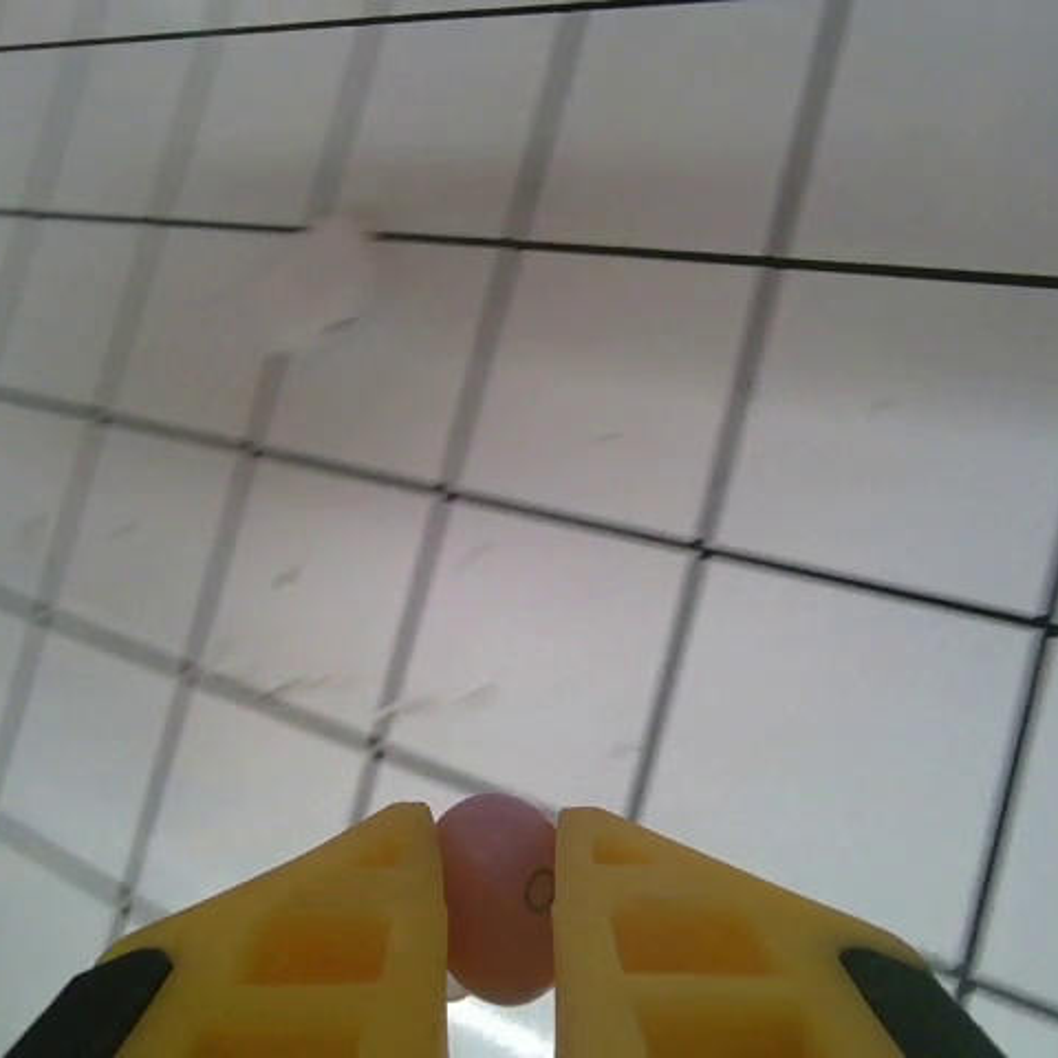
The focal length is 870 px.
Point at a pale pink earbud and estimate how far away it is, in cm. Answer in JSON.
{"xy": [499, 909], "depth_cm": 8.4}
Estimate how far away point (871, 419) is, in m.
0.27
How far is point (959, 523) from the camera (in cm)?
25.6
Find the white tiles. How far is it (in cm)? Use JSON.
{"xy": [882, 552], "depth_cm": 26.3}
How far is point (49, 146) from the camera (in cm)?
47.5
